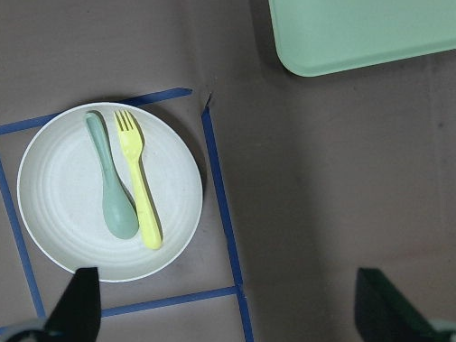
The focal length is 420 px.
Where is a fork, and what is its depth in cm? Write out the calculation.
Location: (128, 131)
Endpoints: (124, 110), (155, 248)
Apparent size = sqrt((155 - 124)**2 + (248 - 110)**2) = 141 px
Physical size ~ 15.8 cm
Depth = focal length * physical size / apparent size = 420 * 15.8 / 141 = 47.1 cm
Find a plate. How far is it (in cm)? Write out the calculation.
Location: (60, 185)
Endpoints: (19, 166), (199, 216)
Apparent size = sqrt((199 - 19)**2 + (216 - 166)**2) = 187 px
Physical size ~ 20.1 cm
Depth = focal length * physical size / apparent size = 420 * 20.1 / 187 = 45.1 cm
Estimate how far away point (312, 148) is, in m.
0.463
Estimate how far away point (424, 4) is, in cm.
42.9
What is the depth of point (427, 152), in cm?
46.0
